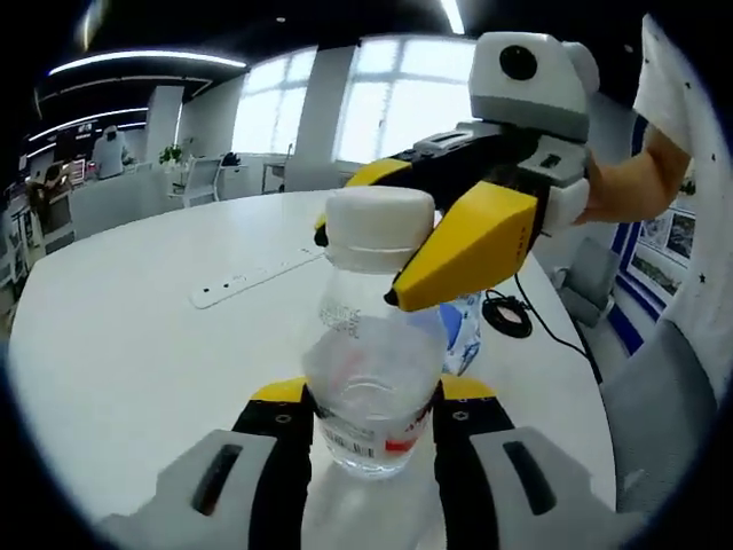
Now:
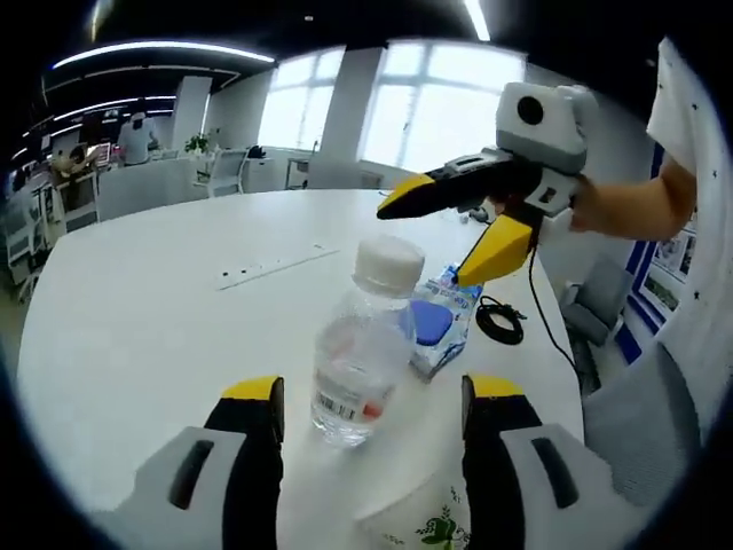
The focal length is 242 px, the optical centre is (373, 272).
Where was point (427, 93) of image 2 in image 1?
[401, 88]
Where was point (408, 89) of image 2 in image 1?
[382, 86]
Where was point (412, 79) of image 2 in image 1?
[386, 76]
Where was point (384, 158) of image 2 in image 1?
[359, 157]
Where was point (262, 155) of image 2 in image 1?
[237, 162]
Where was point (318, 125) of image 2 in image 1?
[292, 128]
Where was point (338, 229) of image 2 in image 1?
hidden
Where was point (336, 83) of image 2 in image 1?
[308, 84]
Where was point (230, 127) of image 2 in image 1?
[203, 136]
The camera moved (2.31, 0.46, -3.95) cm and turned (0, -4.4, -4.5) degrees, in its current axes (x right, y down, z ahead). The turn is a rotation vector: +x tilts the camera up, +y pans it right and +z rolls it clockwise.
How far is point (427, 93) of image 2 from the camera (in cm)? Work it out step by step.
In image 1: (401, 88)
Lens distortion: too large to triangulate
Depth by eye ≈ 210.8 cm
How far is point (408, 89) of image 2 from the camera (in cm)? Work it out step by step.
In image 1: (382, 86)
Lens distortion: too large to triangulate
Depth by eye ≈ 219.7 cm
